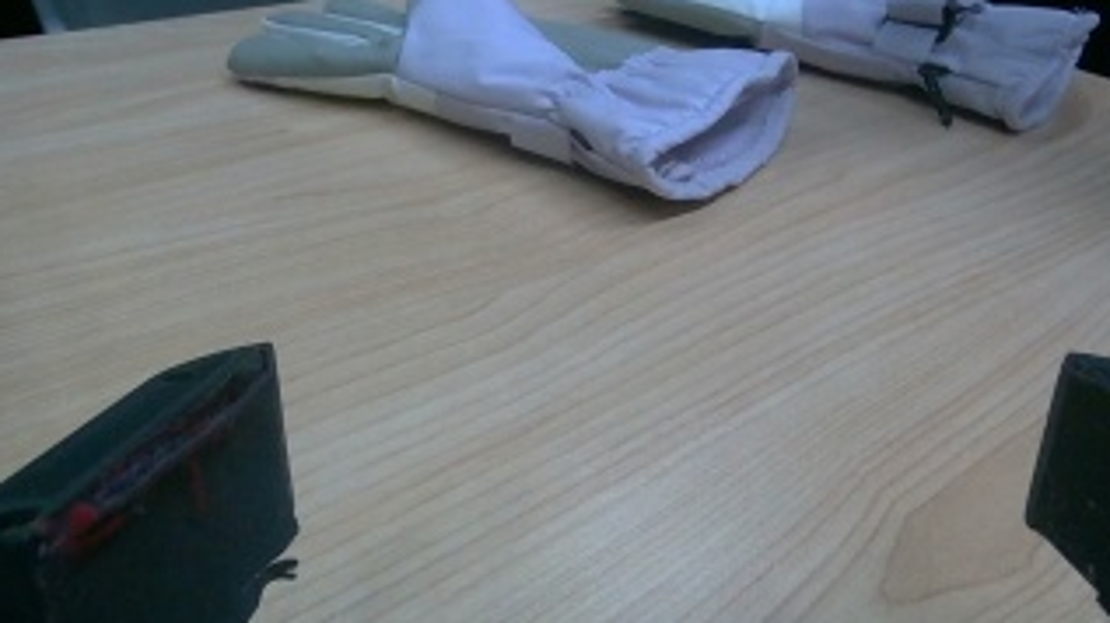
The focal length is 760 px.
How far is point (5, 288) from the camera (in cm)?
21.8
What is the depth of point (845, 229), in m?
0.265
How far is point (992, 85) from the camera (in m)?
0.328
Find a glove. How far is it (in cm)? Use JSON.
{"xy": [989, 54], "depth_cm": 33.4}
